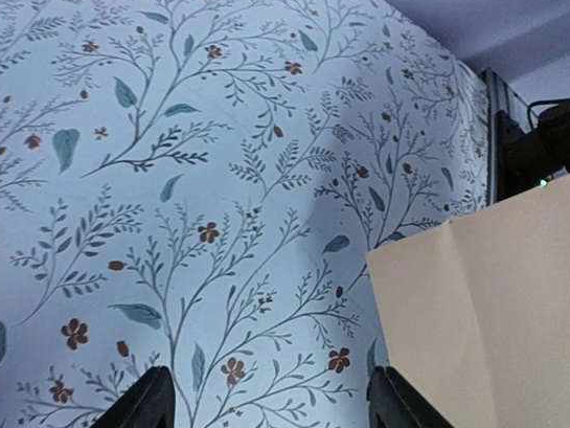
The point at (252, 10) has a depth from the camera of 32.3 cm.
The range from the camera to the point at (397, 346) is 17.9 cm.
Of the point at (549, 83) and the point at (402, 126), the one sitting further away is the point at (549, 83).
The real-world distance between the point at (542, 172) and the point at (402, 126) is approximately 20.4 cm.
